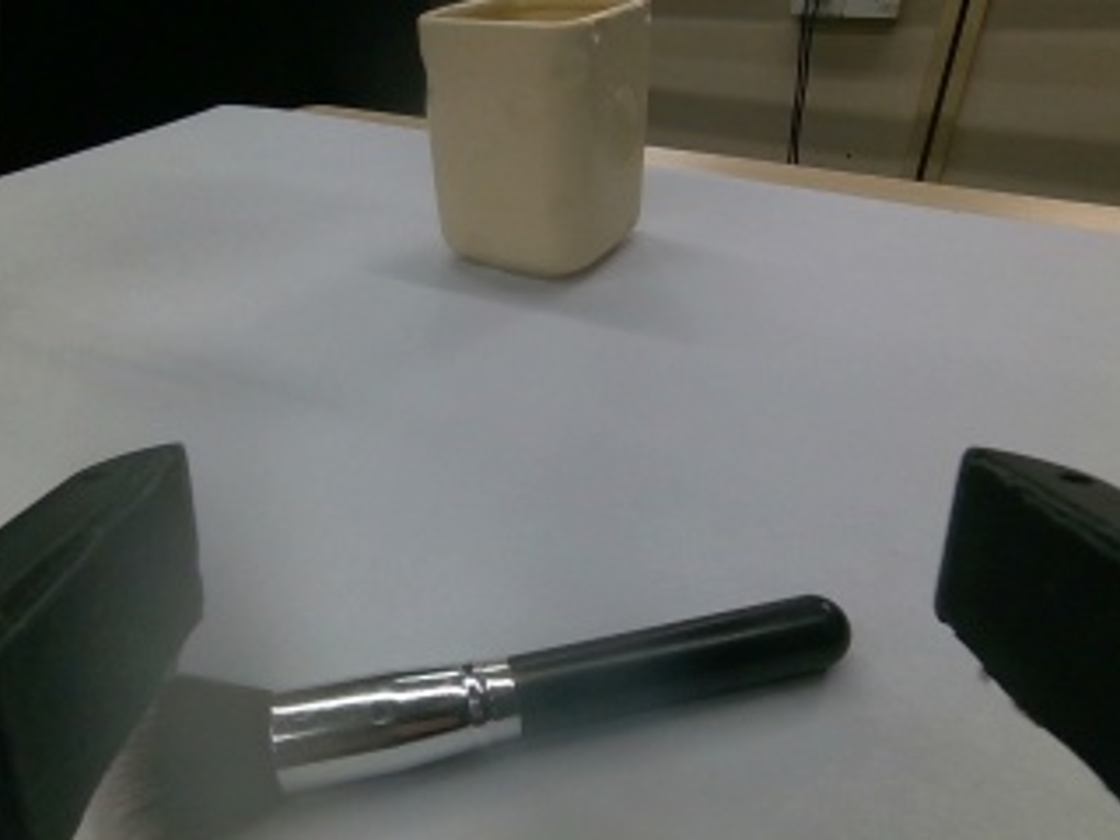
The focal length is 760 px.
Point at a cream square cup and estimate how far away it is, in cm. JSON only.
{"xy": [537, 61], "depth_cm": 29.1}
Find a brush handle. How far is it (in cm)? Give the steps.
Pixel: (596, 680)
Endpoints: (519, 696), (848, 627)
Apparent size = √((848 − 519)² + (696 − 627)²) = 336 px
True size ≈ 7.6 cm
Distance = focal length × true size ÷ apparent size = 760 × 7.6 ÷ 336 = 17.2 cm
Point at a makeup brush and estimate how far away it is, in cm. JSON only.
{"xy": [236, 743], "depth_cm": 17.3}
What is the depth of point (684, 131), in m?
1.538
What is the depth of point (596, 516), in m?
0.226
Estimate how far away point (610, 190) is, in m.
0.342
